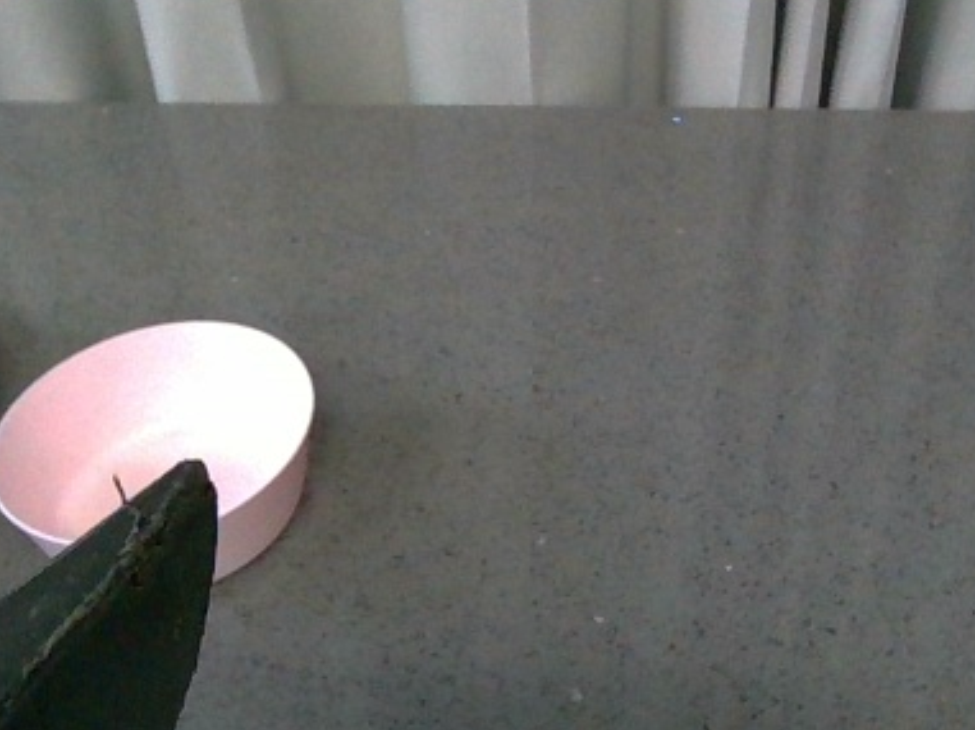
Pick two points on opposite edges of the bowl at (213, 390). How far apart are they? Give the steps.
True size ≈ 12.0 cm
Edges: (3, 420), (304, 461)
Size in the image = √((304 − 3)² + (461 − 420)²) = 304 px
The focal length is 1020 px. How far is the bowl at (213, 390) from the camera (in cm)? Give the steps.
Depth = focal length × true size ÷ size in the image = 1020 × 12.0 ÷ 304 = 40.3 cm
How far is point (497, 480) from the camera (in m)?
0.42
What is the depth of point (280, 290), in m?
0.54
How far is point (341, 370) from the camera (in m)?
0.48
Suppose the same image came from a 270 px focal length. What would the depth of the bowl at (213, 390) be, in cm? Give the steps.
Depth = focal length × true size ÷ size in the image = 270 × 12.0 ÷ 304 = 10.7 cm
